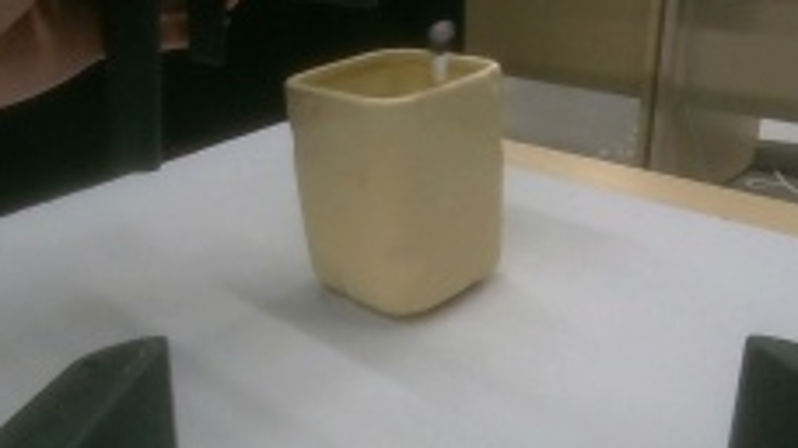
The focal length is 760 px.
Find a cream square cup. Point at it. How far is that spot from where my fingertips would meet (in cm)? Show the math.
Where the fingertips would meet: at (444, 373), depth ≈ 11.2 cm
Cream square cup: at (397, 131), depth ≈ 32.4 cm
Ahead = object depth − fingertip depth = 32.4 − 11.2 = 21.2 cm
Right of the fingertips ≈ -0.3 cm
Down from the fingertips ≈ -9.1 cm
Total distance = √(ahead² + right² + down²) = √(21.2² + (-0.3)² + (-9.1)²) = 23.1 cm
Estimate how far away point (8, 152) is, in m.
0.764
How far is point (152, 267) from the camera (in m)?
0.457
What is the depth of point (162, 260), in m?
0.465
